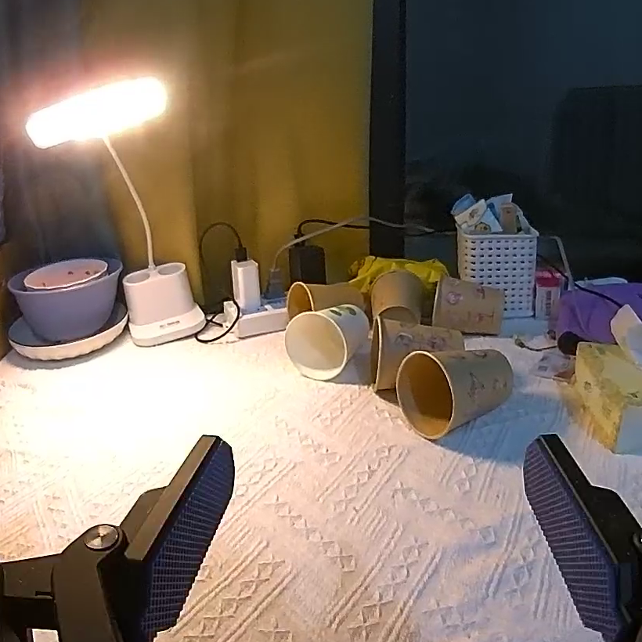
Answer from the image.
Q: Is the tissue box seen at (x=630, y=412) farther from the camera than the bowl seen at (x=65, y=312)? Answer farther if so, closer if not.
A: closer
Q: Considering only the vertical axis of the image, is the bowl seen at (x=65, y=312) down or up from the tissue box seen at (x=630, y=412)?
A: up
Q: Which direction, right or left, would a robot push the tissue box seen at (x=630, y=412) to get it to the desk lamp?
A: left
